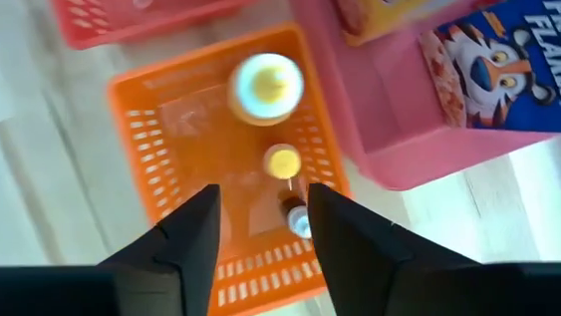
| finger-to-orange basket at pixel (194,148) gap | 13.4 cm |
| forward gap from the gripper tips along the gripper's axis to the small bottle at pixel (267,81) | 3.9 cm |
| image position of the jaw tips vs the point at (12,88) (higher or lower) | lower |
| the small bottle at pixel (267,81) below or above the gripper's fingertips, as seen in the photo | above |
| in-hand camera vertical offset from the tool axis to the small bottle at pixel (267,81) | 3.4 cm up |
